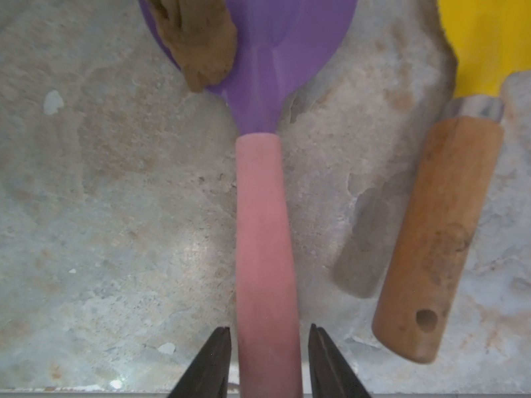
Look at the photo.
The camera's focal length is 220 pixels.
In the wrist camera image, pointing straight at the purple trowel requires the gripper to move up.
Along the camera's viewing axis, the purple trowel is 0.08 m out.
